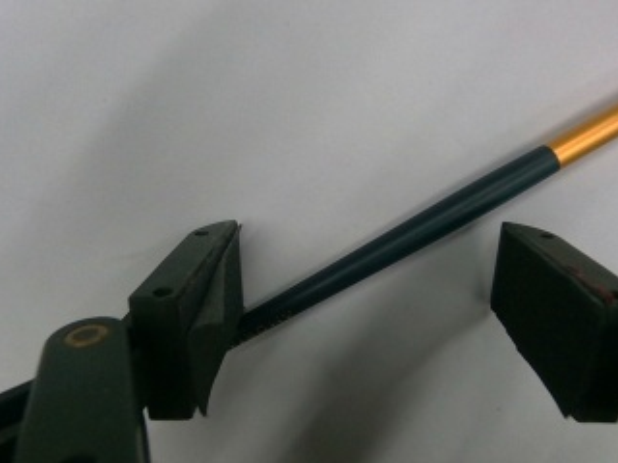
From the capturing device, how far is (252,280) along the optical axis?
106 millimetres

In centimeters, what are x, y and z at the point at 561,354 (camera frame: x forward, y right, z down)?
(6.9, 4.3, 2.1)

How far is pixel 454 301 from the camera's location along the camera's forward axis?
0.106m

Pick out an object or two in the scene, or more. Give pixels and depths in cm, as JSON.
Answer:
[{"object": "paintbrush", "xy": [460, 207], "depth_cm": 9.8}]

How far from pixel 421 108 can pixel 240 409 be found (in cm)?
8.9

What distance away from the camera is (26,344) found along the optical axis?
0.108 metres

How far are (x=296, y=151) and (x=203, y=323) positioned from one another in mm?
50

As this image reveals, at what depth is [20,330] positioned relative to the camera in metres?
0.108

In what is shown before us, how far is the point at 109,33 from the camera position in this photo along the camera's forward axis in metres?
0.101

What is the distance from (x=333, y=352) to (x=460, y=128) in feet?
0.212

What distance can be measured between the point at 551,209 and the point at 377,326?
0.053m

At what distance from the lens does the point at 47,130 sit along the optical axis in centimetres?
10.3

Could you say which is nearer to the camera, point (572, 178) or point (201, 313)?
point (201, 313)

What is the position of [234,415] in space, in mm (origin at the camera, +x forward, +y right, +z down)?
(109, -19, 48)

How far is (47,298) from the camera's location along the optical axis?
0.350ft

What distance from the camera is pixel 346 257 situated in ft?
0.334

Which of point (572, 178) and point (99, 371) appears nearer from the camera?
point (99, 371)
